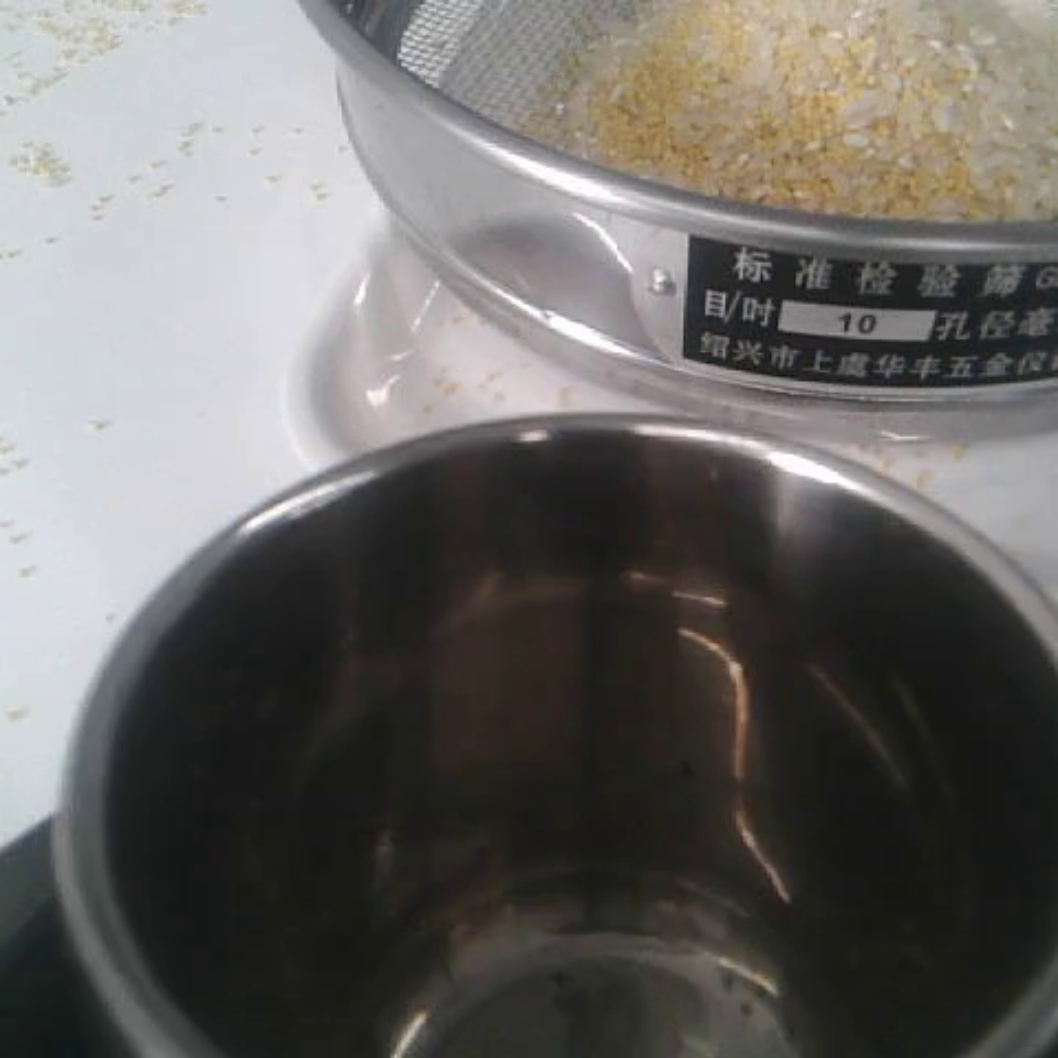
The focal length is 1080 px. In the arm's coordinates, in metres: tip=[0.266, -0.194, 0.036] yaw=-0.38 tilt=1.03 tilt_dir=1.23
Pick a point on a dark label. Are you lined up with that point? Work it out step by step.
Dark label: at (799, 318)
Spot straight below the gripper: (596, 786)
Gap right in the picture ≈ 0.029 m
Gap up in the picture ≈ 0.061 m
Picture right, in the arm's axes = (cos(yaw), sin(yaw)) = (cos(-0.38), sin(-0.38)) = (0.929, -0.371)
Picture up, in the arm's axes = (-sin(yaw), cos(yaw)) = (0.371, 0.929)
Move = gap right * picture right + gap up * picture up = 0.029 * (0.929, -0.371) + 0.061 * (0.371, 0.929) = (0.050, 0.046) m
New position = tip + move = (0.266, -0.194) + (0.050, 0.046) = (0.316, -0.148) m
Length of the move = sqrt(0.050^2 + 0.046^2) = 0.068 m
Lined up (within 0.02 m)? 0.068 >= 0.02, so no
